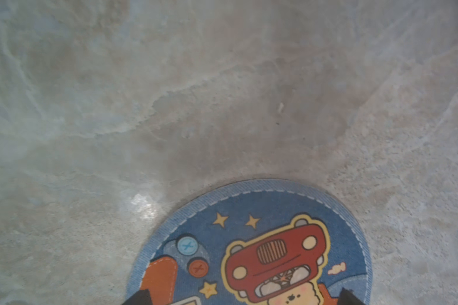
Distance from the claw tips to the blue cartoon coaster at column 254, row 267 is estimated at 44 mm.
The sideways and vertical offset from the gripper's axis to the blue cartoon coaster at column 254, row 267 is 5 mm right and 25 mm down.
